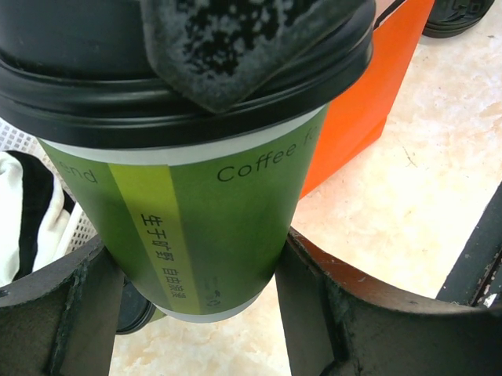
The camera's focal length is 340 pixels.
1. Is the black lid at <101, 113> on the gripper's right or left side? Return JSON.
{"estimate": "left"}
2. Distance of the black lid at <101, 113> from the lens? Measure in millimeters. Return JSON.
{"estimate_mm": 55}
